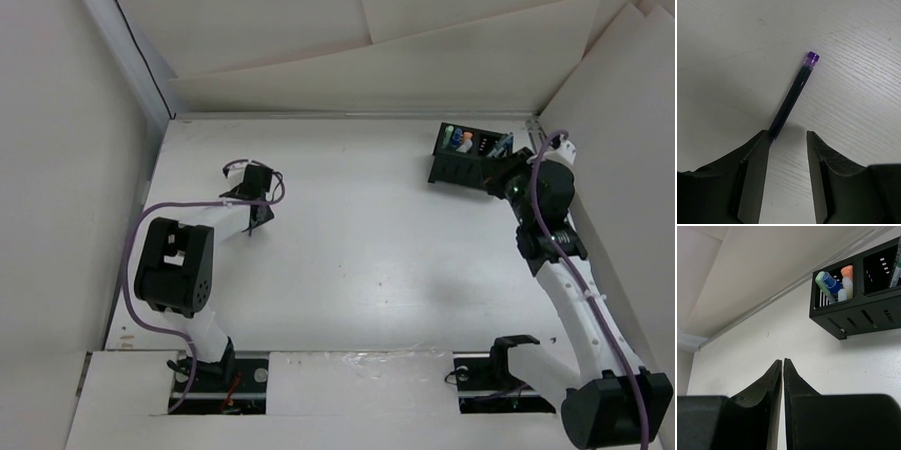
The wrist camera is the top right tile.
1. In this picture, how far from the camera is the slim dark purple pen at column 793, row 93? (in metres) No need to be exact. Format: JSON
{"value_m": 0.15}
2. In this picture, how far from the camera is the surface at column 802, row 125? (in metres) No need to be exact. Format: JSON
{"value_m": 0.16}
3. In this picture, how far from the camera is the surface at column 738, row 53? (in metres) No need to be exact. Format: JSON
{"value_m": 0.15}
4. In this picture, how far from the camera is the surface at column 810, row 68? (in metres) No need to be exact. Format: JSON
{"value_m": 0.15}
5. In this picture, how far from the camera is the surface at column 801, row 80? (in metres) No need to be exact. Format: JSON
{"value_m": 0.15}
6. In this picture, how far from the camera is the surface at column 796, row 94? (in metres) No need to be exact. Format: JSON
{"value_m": 0.15}
